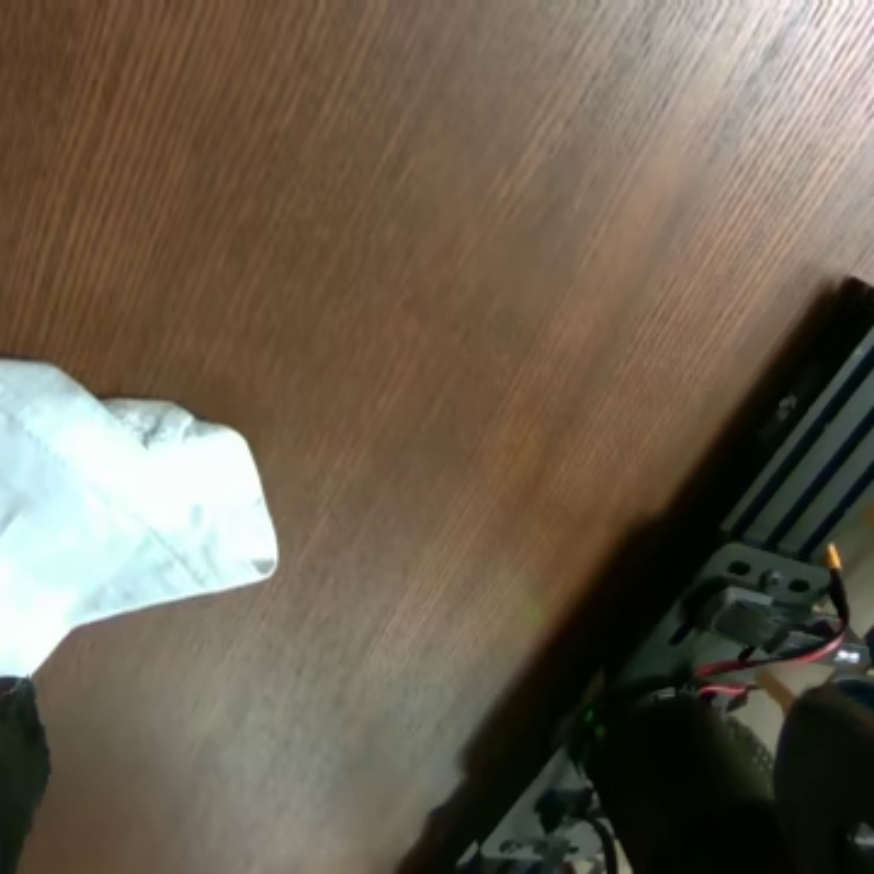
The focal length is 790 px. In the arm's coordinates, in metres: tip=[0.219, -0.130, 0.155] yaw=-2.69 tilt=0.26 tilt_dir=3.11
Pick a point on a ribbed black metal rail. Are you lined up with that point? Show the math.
Ribbed black metal rail: at (867, 416)
Spot straight below the gripper: (284, 267)
Error right in the image ≈ 0.208 m
Error up in the image ≈ -0.065 m
Image right, in the arm's axes = (cos(yaw), sin(yaw)) = (cos(-2.69), sin(-2.69)) = (-0.900, -0.436)
Image up, in the arm's axes = (-sin(yaw), cos(yaw)) = (0.436, -0.900)
Move = error right × image right + error up × image up = 0.208 × (-0.900, -0.436) + (-0.065) × (0.436, -0.900) = (-0.216, -0.032) m
Target = tip + move = (0.219, -0.130) + (-0.216, -0.032) = (0.003, -0.162) m
Distance to move = √((-0.216)² + (-0.032)²) = 0.218 m
Lined up (within 0.02 m)? 0.218 ≥ 0.02, so no
